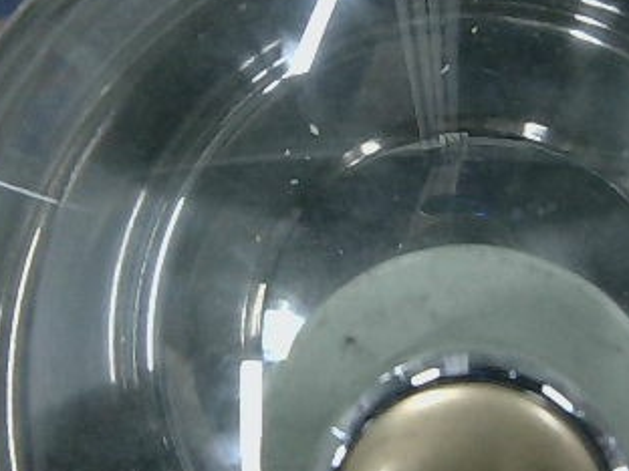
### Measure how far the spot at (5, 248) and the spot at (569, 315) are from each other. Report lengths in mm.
118 millimeters.

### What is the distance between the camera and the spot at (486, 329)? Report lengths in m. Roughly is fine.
0.14 meters.

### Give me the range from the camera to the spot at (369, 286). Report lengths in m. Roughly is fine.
0.14 meters.

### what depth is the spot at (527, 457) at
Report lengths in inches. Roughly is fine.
5 inches.

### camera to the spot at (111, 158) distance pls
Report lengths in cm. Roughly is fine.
21 centimeters.

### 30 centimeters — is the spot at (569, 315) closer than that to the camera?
Yes.

